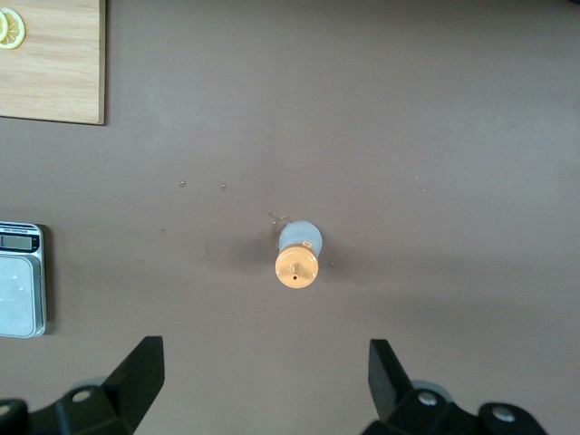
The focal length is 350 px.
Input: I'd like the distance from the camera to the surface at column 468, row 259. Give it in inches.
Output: 22.8 in
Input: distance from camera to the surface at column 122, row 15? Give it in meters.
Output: 0.548 m
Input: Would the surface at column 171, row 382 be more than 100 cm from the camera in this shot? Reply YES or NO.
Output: NO
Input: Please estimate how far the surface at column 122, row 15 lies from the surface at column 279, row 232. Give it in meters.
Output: 0.425 m
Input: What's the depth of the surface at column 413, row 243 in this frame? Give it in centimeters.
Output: 57.9 cm
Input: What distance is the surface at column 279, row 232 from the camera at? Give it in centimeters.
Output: 58.7 cm
